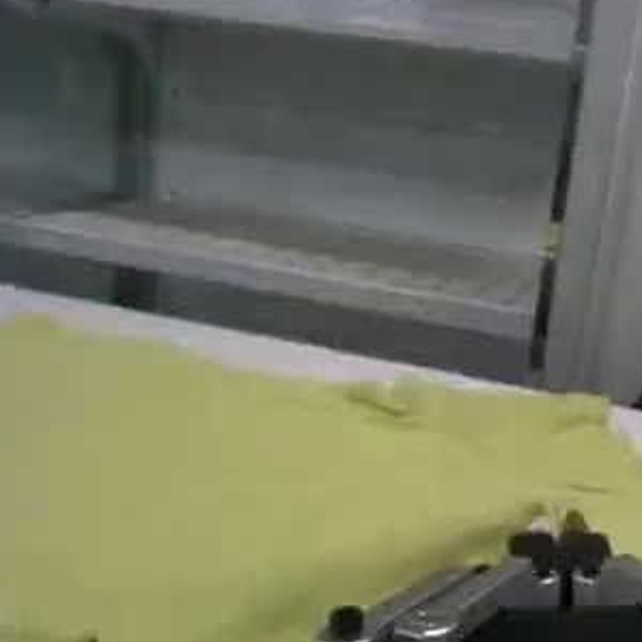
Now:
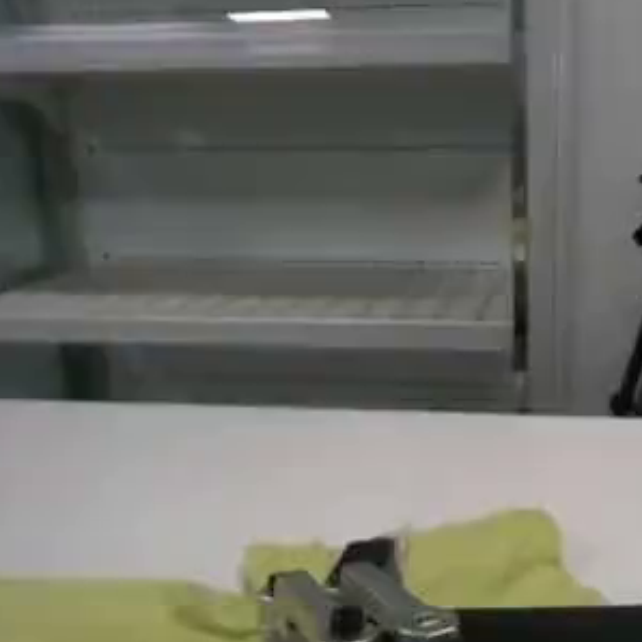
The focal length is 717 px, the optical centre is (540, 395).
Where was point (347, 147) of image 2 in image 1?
[415, 125]
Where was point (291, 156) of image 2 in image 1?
[361, 126]
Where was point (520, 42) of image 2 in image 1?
[582, 54]
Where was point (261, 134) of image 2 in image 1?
[336, 101]
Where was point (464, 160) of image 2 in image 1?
[523, 155]
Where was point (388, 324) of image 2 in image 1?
[421, 296]
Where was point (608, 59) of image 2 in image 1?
out of view
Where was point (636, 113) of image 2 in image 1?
out of view
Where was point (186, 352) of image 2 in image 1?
[231, 296]
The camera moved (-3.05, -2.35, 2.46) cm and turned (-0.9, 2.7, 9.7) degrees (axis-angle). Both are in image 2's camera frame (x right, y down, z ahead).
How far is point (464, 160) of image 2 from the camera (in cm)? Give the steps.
In image 1: (523, 155)
Lens distortion: small
With the camera's turn undone = (523, 155) rotated by (0.9, -2.7, -9.7) degrees = (448, 151)
Shift in x = 448 - 464 = -16 px
Pixels from centre = 448 - 540 = -92 px
Depth = (focal length × move right - pixels from centre × move ahead) / shift = (717 × (-3.05) - (-92) × 2.46) / (-16) = (-2186.85 - (-226.32)) / (-16) = -1960.53 / (-16) = 122.5 cm
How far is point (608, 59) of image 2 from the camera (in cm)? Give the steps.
In image 1: out of view, so can't triangulate
Depth ≈ 129.8 cm
